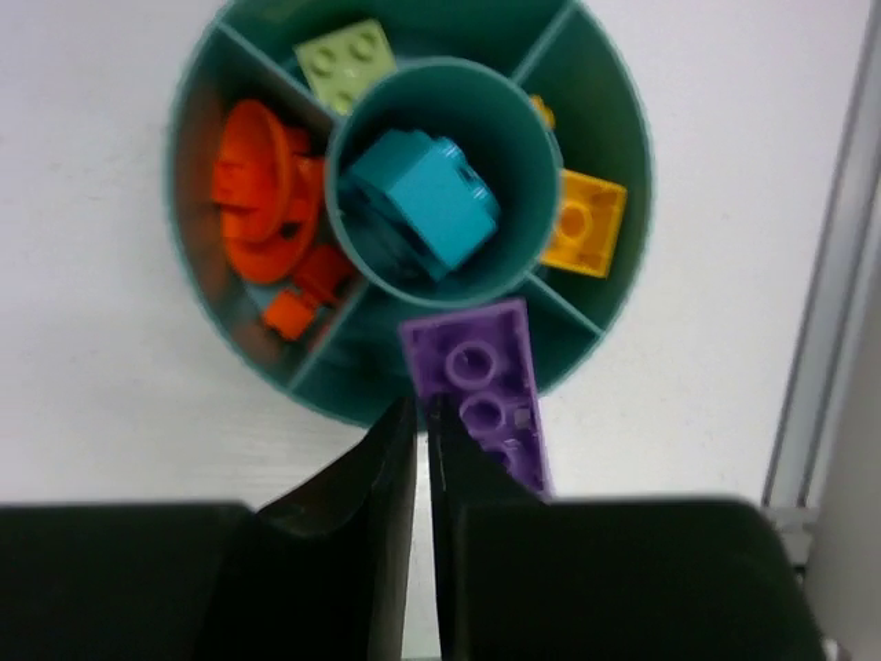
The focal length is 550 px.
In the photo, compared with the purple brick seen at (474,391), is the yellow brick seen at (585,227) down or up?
Up

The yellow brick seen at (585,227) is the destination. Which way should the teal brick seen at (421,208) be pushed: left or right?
Right

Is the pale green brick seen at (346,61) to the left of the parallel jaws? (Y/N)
Y

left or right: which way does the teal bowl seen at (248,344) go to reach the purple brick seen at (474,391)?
Right

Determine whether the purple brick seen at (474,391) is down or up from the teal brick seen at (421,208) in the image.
Down

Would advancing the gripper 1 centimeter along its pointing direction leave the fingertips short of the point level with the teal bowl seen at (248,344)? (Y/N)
Y

